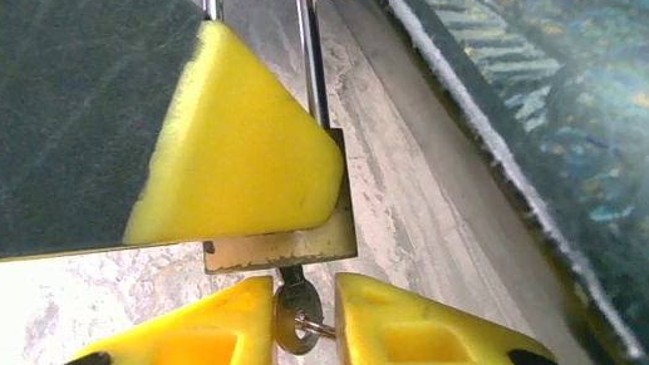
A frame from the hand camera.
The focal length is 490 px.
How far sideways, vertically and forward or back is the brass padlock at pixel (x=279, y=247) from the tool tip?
About 0.2 inches to the left, 0.4 inches up and 0.1 inches forward.
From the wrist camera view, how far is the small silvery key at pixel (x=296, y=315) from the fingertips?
About 0.2 inches from the small silvery key at pixel (x=296, y=315).
